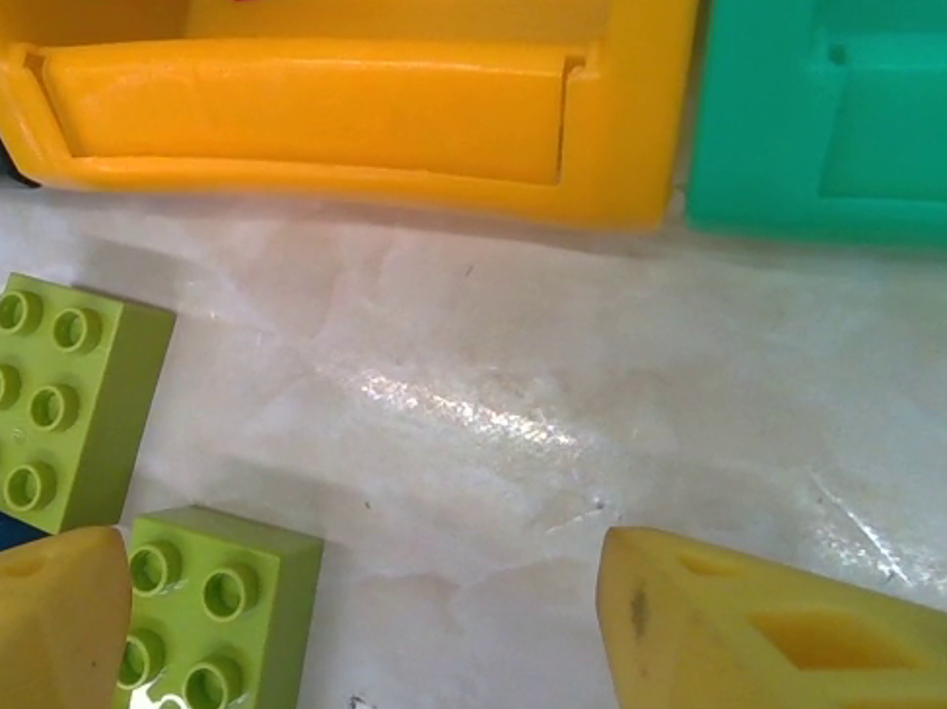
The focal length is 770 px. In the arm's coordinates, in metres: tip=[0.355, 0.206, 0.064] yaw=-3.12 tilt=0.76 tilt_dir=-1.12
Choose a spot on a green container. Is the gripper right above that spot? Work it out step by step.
Green container: at (841, 94)
Spot straight below the gripper: (466, 528)
Gap right in the picture ≈ 0.059 m
Gap up in the picture ≈ 0.056 m
Picture right, in the arm's axes = (cos(yaw), sin(yaw)) = (cos(-3.12), sin(-3.12)) = (-1.000, -0.022)
Picture up, in the arm's axes = (-sin(yaw), cos(yaw)) = (0.022, -1.000)
Move = gap right × picture right + gap up × picture up = 0.059 × (-1.000, -0.022) + 0.056 × (0.022, -1.000) = (-0.058, -0.057) m
Goal = tip + move = (0.355, 0.206) + (-0.058, -0.057) = (0.297, 0.149) m
Distance to move = √((-0.058)² + (-0.057)²) = 0.081 m
Lined up (within 0.02 m)? 0.081 ≥ 0.02, so no
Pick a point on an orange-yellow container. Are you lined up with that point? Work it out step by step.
Orange-yellow container: at (500, 67)
Spot straight below the gripper: (466, 528)
Gap right in the picture ≈ 0.018 m
Gap up in the picture ≈ 0.067 m
Picture right, in the arm's axes = (cos(yaw), sin(yaw)) = (cos(-3.12), sin(-3.12)) = (-1.000, -0.022)
Picture up, in the arm's axes = (-sin(yaw), cos(yaw)) = (0.022, -1.000)
Move = gap right × picture right + gap up × picture up = 0.018 × (-1.000, -0.022) + 0.067 × (0.022, -1.000) = (-0.017, -0.067) m
Goal = tip + move = (0.355, 0.206) + (-0.017, -0.067) = (0.338, 0.139) m
Distance to move = √((-0.017)² + (-0.067)²) = 0.069 m
Lined up (within 0.02 m)? 0.069 ≥ 0.02, so no
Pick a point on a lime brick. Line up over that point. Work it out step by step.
Lime brick: at (63, 387)
Spot straight below the gripper: (466, 528)
Gap right in the picture ≈ -0.075 m
Gap up in the picture ≈ 0.027 m
Picture right, in the arm's axes = (cos(yaw), sin(yaw)) = (cos(-3.12), sin(-3.12)) = (-1.000, -0.022)
Picture up, in the arm's axes = (-sin(yaw), cos(yaw)) = (0.022, -1.000)
Move = gap right × picture right + gap up × picture up = -0.075 × (-1.000, -0.022) + 0.027 × (0.022, -1.000) = (0.076, -0.025) m
Goal = tip + move = (0.355, 0.206) + (0.076, -0.025) = (0.431, 0.181) m
Distance to move = √(0.076² + (-0.025)²) = 0.080 m
Lined up before moving (within 0.02 m)? 0.080 ≥ 0.02, so no
